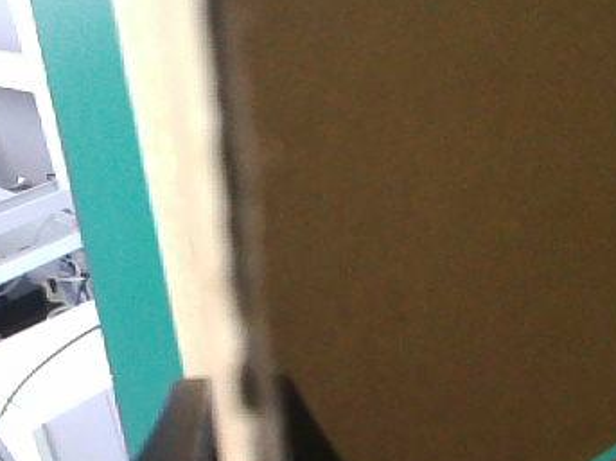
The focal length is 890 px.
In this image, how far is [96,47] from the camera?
0.490 m

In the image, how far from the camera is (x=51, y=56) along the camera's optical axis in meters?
0.535

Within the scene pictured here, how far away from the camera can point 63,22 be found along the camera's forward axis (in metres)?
0.506

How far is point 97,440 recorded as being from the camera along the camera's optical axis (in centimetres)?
172.7

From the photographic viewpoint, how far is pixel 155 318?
553mm

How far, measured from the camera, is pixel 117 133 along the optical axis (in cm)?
50.5

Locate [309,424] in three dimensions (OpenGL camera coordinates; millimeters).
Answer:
(0, -22, -101)

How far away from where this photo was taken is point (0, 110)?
2926 millimetres

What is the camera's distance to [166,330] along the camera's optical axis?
54.8 centimetres

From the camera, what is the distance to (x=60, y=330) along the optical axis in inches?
80.04

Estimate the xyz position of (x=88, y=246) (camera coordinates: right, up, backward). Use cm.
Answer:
(-14.8, -1.1, -59.0)
